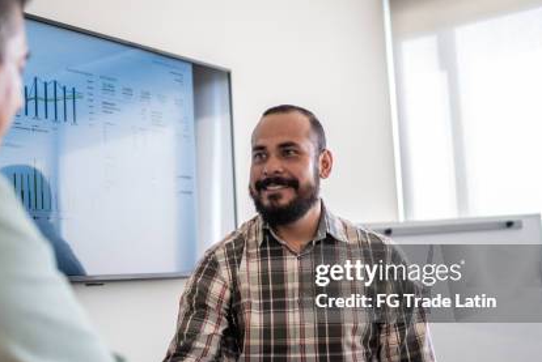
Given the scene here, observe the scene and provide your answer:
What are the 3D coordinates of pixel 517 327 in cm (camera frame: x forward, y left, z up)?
(271, -105, -63)

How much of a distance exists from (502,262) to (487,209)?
955 millimetres

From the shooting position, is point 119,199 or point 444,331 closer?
point 119,199

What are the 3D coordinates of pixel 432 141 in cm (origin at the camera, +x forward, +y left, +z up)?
(391, -99, 24)

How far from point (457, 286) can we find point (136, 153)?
160 centimetres

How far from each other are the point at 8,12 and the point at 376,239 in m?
1.28

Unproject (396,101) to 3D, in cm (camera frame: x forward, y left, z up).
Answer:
(405, -79, 51)

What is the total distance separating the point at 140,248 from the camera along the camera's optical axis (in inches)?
84.7

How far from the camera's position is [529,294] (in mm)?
2728

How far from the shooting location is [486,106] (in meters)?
3.77

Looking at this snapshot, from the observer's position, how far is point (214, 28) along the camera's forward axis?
105 inches

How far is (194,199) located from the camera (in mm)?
2404

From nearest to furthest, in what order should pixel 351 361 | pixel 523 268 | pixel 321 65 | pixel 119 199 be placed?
pixel 351 361 < pixel 119 199 < pixel 523 268 < pixel 321 65

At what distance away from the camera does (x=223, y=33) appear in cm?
273

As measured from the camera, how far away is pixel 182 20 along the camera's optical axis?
251 cm

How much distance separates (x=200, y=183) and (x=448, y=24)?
2.23 metres

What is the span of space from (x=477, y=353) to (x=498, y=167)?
1335 millimetres

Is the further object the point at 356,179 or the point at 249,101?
the point at 356,179

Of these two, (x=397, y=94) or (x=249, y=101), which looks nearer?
(x=249, y=101)

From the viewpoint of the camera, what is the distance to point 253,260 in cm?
169

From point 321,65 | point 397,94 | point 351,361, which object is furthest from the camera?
point 397,94

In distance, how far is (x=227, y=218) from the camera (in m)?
2.57

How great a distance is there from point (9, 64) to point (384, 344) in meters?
1.25
